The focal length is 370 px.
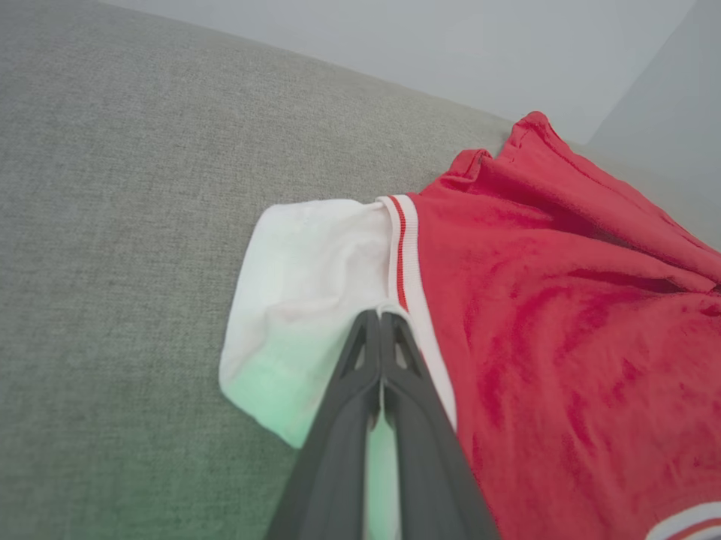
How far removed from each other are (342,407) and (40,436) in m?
0.097

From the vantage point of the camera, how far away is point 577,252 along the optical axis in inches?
7.71

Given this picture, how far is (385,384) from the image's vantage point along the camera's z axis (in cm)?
7.5

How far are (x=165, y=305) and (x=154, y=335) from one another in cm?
1.2

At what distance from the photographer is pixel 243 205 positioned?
17.6cm

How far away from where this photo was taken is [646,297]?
0.685 ft

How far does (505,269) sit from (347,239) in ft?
0.265

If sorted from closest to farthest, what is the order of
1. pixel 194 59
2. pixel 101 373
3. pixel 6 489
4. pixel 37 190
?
1. pixel 6 489
2. pixel 101 373
3. pixel 37 190
4. pixel 194 59

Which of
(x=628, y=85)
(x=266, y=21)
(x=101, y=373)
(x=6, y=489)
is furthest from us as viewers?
(x=628, y=85)

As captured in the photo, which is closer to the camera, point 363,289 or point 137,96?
point 363,289

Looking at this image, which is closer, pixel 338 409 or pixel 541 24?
pixel 338 409

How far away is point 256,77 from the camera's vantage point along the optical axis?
263mm

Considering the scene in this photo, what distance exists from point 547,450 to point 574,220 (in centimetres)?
14.9

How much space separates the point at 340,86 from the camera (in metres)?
0.297

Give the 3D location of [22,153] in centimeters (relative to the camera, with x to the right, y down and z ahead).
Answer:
(-14.2, -4.9, 16.1)

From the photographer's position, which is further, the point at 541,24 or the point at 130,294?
the point at 541,24

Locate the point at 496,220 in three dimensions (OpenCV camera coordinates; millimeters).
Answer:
(77, -28, 203)

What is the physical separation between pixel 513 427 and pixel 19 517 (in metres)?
0.152

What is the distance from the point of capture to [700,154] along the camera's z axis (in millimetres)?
798

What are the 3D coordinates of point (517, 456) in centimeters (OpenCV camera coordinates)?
(5.7, 6.8, 12.6)

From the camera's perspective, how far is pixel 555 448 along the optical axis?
0.430ft

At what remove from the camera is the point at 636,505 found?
132mm

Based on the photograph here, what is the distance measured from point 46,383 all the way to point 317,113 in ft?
0.670
